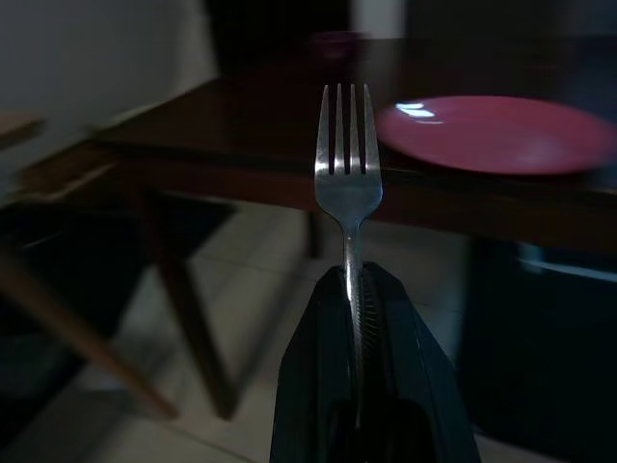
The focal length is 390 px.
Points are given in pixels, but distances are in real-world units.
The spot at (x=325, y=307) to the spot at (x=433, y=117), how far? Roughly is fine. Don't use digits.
Forty-two centimetres.

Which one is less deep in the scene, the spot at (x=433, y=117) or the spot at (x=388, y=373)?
The spot at (x=388, y=373).

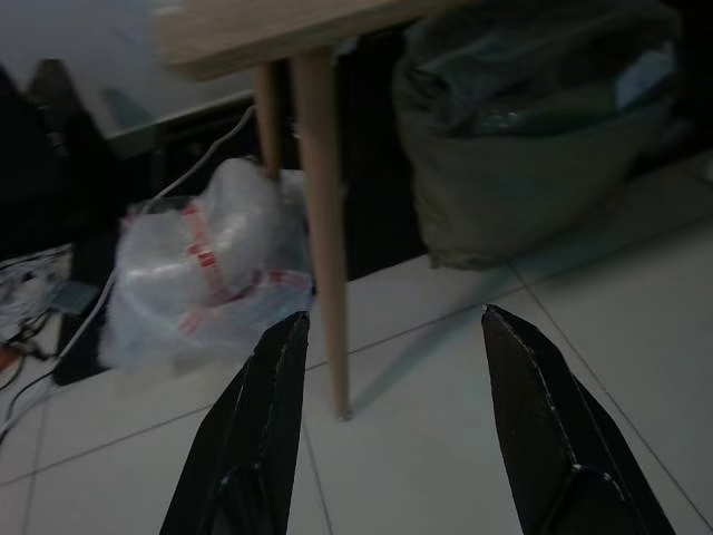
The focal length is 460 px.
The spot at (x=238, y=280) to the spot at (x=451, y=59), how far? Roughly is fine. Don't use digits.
Fifty-nine centimetres.

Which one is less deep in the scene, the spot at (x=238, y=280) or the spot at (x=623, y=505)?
The spot at (x=623, y=505).

